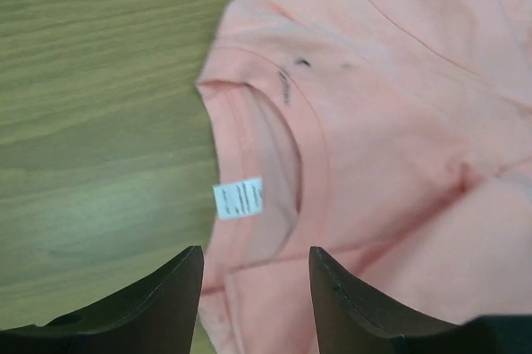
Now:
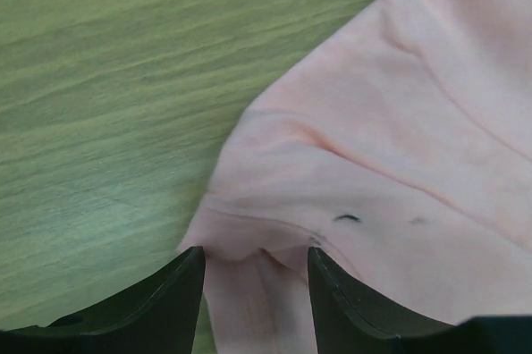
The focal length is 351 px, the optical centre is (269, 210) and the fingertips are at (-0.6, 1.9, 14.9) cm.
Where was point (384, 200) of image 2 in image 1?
[324, 48]
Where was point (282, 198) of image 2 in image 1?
[261, 37]
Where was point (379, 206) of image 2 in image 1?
[321, 54]
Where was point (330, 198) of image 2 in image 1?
[290, 40]
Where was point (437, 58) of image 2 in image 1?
out of view
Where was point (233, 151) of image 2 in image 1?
[233, 7]
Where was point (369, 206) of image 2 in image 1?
[315, 52]
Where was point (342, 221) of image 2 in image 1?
[299, 65]
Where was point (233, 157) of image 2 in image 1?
[233, 11]
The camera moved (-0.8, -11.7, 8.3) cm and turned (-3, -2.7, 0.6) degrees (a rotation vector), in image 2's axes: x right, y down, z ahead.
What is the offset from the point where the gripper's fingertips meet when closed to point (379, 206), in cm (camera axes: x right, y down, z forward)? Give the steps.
In image 1: (321, 54)
Lens distortion: small
Corrected for the turn = (321, 54) rotated by (3, 2.7, -0.6) degrees = (338, 29)
Disparity in y = 29 - 206 = -177 px
Pixels from centre = 29 - 210 = -181 px
Depth = (focal length * move down - pixels from centre * move ahead) / disparity = (351 * (-11.7) - (-181) * 8.3) / (-177) = (-4106.7 - (-1502.3)) / (-177) = -2604.4 / (-177) = 14.7 cm
Right of the camera = (x - centre x) * depth / focal length = (379 - 269) * 14.7 / 351 = 4.6 cm
Down from the camera = (y - centre y) * depth / focal length = (206 - 210) * 14.7 / 351 = -0.2 cm
From the fingertips = (right, down, depth) - fingertips = (4.6, -0.2, 14.7) - (-0.6, 1.9, 14.9) = (5.2, -2.1, -0.2) cm
Would the fingertips close on that exact spot? no
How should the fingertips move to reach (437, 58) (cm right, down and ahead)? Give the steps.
In image 1: out of view, so can't triangulate
Depth by eye ≈ 15.9 cm
Right of the camera = (x - centre x) * depth / focal length = (437 - 269) * 15.9 / 351 = 7.6 cm
Down from the camera = (y - centre y) * depth / focal length = (58 - 210) * 15.9 / 351 = -6.9 cm
From the fingertips = (right, down, depth) - fingertips = (7.6, -6.9, 15.9) - (-0.6, 1.9, 14.9) = (8.2, -8.8, 1.0) cm
Would the fingertips close on that exact spot? no
